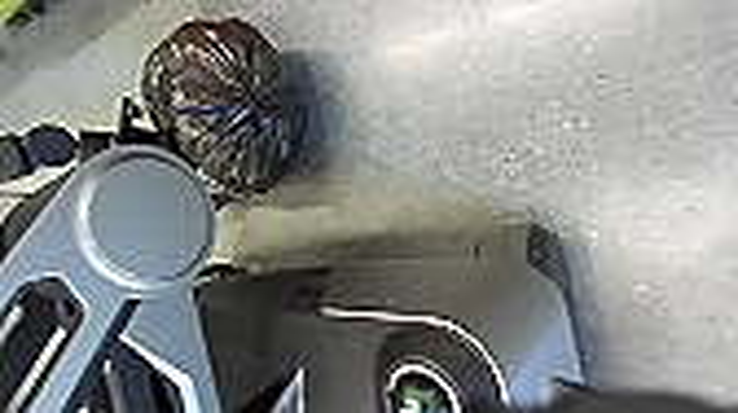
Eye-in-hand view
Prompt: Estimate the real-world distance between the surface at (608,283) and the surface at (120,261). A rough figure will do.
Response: 0.48 m

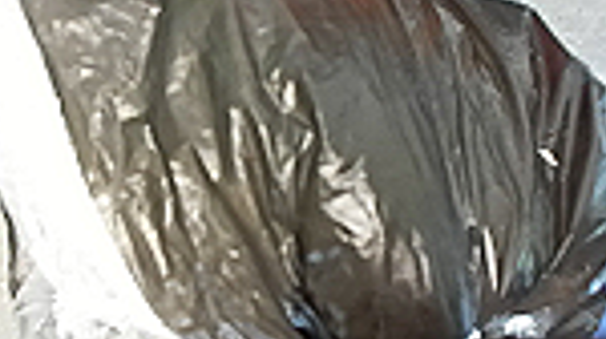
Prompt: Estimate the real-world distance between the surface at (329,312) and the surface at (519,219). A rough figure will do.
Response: 0.07 m

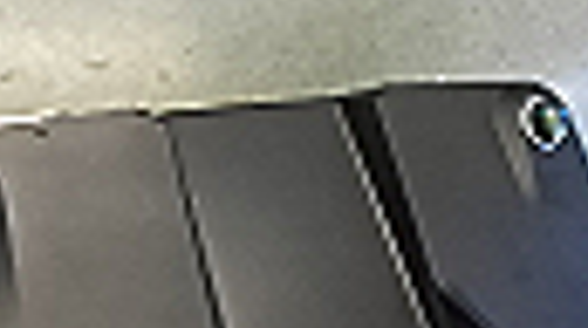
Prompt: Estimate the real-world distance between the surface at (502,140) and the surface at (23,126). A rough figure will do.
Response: 0.43 m

